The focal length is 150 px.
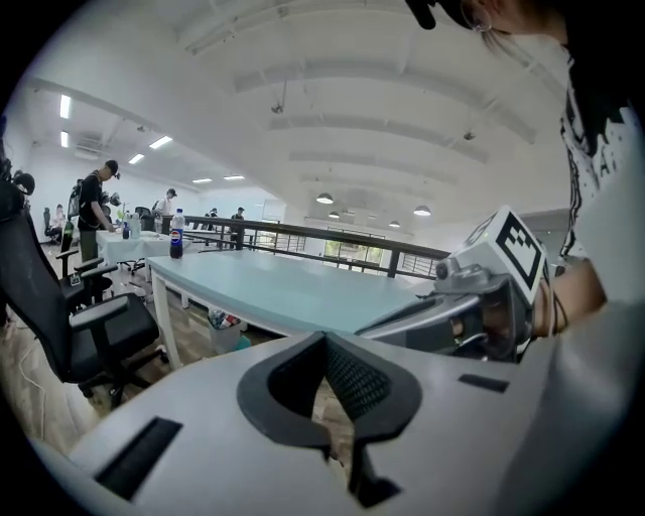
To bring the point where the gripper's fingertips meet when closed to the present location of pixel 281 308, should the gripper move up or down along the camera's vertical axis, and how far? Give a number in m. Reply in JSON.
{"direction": "down", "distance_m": 0.075}

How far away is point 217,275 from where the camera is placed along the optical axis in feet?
1.599

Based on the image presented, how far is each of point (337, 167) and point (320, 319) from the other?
5.167 metres

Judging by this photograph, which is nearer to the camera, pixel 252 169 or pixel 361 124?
pixel 361 124

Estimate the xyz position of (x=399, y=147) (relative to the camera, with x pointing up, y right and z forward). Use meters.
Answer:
(2.796, 1.967, 3.078)

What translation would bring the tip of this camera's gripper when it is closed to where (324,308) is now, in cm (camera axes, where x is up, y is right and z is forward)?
(-8.9, -0.2, 29.6)

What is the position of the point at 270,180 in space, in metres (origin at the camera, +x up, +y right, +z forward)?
(2.289, -1.521, 4.081)

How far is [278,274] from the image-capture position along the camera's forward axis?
0.678 m

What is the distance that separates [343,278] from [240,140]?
373.4cm

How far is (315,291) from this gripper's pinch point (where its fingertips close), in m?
0.437

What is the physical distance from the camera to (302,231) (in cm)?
124.2

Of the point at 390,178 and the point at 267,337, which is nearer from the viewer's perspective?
the point at 267,337

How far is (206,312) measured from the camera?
135.6cm

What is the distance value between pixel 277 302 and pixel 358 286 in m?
0.427

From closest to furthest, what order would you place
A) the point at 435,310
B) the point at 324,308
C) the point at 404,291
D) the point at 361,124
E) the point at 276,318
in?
1. the point at 435,310
2. the point at 276,318
3. the point at 324,308
4. the point at 404,291
5. the point at 361,124

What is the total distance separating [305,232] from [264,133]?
12.694ft

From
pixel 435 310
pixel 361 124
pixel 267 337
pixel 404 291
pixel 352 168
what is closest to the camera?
pixel 435 310

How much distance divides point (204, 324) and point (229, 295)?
1333mm

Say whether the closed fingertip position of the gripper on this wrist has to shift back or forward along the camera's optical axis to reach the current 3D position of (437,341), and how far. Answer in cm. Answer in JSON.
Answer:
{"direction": "back", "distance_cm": 2.5}

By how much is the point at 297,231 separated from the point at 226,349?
1.088 m

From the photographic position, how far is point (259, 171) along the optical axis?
3.531 metres

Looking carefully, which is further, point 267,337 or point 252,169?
point 252,169

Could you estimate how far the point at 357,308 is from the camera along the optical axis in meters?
0.441

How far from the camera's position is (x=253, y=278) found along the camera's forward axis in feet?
1.789

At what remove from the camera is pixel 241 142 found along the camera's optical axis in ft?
8.639

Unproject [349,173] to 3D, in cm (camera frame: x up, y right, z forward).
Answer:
(283.8, 92.2, 467.1)

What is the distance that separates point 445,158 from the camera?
2826mm
